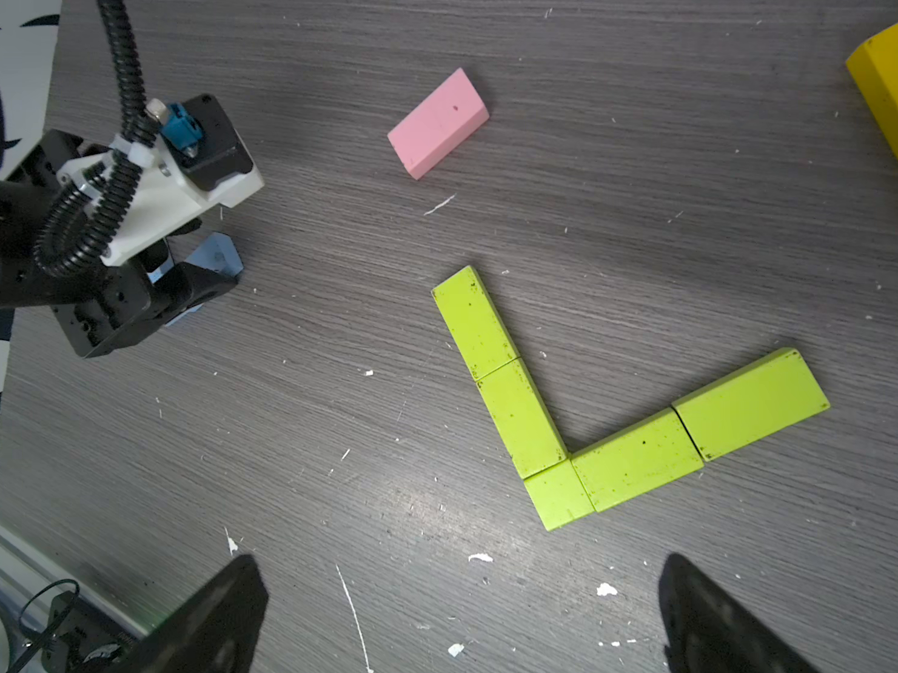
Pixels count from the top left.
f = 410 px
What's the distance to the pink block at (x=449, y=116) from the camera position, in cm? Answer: ~25.0 cm
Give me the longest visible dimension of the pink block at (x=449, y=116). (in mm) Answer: ~60 mm
